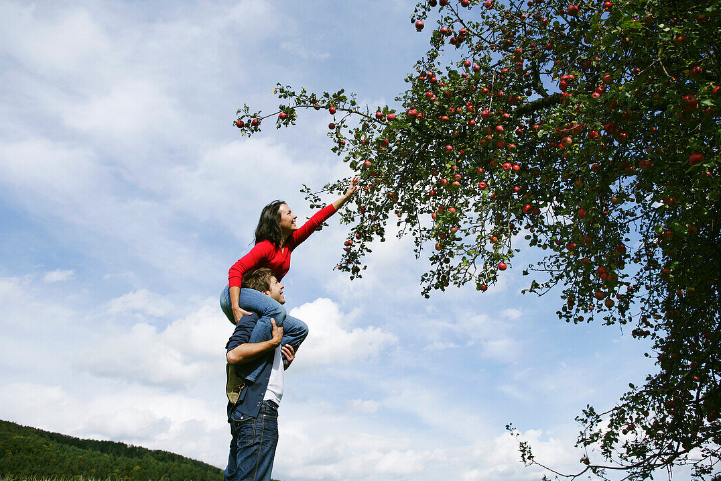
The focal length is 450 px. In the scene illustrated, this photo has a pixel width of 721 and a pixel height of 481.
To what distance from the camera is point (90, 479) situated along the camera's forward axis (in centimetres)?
1125

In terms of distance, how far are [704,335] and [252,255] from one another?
5.74 meters

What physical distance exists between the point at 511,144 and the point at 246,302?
3.46 meters

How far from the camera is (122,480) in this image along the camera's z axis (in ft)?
39.5

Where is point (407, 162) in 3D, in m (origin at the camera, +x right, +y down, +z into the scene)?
(0.63, -1.05, 6.03)

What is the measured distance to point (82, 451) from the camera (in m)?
14.4

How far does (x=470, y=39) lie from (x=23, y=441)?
15.2 meters

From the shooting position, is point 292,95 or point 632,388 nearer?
point 292,95

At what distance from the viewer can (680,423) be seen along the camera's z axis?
6.08 meters

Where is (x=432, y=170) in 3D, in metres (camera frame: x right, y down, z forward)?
(0.96, -0.93, 6.04)

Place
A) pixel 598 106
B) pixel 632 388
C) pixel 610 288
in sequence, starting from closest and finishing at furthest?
pixel 598 106, pixel 610 288, pixel 632 388

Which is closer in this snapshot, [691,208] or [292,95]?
[691,208]

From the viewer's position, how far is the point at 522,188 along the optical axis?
586 centimetres

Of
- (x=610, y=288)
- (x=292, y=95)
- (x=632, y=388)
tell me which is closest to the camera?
(x=610, y=288)

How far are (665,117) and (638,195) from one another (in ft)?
6.00

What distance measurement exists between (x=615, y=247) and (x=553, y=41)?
3.26 m

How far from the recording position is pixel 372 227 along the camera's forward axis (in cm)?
663

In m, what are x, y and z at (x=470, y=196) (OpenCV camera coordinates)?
(1.43, -0.57, 5.90)

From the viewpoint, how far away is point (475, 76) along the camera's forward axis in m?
5.51

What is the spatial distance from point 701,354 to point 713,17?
13.7ft

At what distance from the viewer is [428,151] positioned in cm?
590

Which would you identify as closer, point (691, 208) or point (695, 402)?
point (691, 208)

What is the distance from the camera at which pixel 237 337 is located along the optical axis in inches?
127
